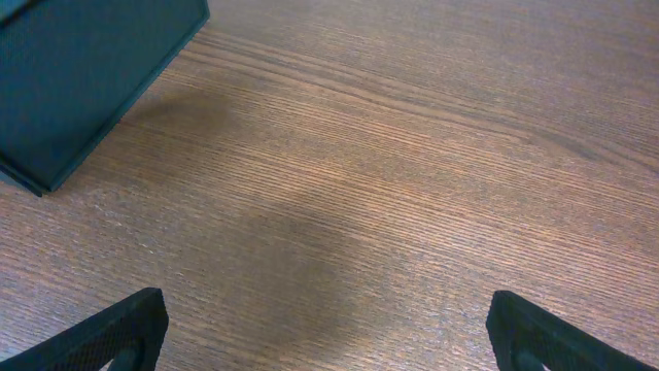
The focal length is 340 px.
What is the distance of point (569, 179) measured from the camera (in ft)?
0.737

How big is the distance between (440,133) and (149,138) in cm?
19.6

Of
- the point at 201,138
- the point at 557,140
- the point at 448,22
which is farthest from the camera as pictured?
the point at 448,22

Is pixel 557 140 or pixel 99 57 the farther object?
pixel 557 140

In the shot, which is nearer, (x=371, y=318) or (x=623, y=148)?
(x=371, y=318)

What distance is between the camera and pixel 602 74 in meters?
0.279

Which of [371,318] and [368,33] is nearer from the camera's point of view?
[371,318]

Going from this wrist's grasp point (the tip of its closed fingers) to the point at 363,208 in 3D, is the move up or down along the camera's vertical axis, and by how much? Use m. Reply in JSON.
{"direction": "up", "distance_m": 0.020}

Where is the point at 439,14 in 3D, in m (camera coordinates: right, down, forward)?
(0.103, -0.154, 0.302)

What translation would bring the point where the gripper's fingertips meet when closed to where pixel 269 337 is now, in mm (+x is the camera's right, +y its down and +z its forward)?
(-28, 41, 70)

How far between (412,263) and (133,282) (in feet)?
0.493

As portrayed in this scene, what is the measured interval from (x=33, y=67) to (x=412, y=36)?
258 millimetres

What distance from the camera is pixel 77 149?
0.198 meters

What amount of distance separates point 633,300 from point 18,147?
0.339 metres

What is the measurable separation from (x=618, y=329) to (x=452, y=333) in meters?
0.093

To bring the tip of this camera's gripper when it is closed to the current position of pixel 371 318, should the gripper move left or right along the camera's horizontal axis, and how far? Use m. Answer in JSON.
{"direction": "right", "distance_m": 0.023}

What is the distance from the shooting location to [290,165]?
0.702ft

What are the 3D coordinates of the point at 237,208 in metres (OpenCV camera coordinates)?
(-0.053, 0.014, 0.197)

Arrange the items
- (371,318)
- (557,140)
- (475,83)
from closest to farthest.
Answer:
(371,318) < (557,140) < (475,83)

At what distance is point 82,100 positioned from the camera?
18.9 cm

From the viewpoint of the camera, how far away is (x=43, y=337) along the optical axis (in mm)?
158

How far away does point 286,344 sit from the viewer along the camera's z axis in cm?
16.4

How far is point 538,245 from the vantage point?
20.0cm

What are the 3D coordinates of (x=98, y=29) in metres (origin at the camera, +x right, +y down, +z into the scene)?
(-0.126, -0.086, 0.183)

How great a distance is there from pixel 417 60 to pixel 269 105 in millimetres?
127

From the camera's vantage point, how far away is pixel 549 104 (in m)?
0.258

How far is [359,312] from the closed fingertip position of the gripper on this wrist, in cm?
8.7
